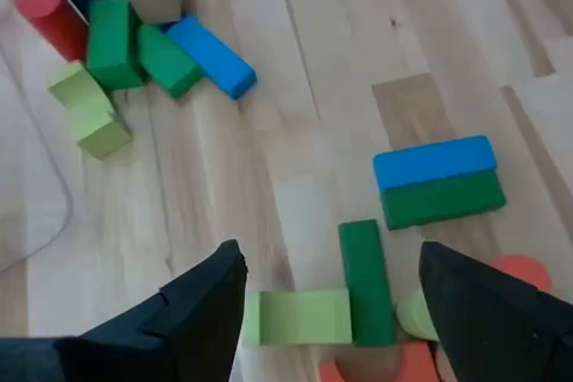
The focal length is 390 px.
Toward the blue bar at (x=435, y=163), the pale green block at (x=296, y=317) must move in the image in this vertical direction: up.
The slimmer dark green bar at (x=363, y=280) is the target; the vertical direction the blue bar at (x=435, y=163) needs to travel in the image is down.
In the frame, the pale green block at (x=296, y=317) relative to the blue bar at (x=435, y=163) is on the left.
